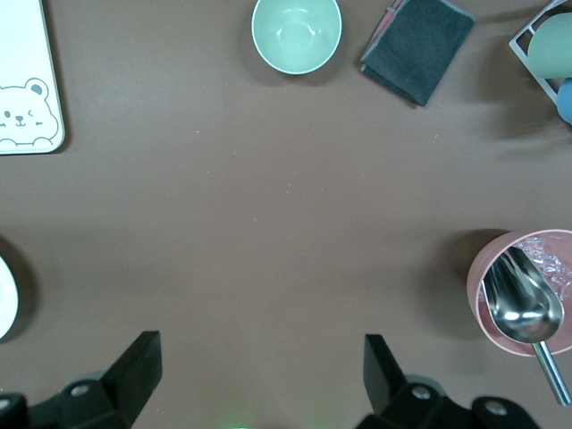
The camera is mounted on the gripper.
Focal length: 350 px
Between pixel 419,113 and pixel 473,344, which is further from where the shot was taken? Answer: pixel 473,344
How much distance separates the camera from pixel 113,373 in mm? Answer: 116
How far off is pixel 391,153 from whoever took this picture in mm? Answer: 545
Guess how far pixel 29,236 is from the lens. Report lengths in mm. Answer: 577
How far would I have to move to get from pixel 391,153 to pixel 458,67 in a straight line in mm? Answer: 159
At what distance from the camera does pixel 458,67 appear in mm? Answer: 518
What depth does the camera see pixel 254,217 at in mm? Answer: 568
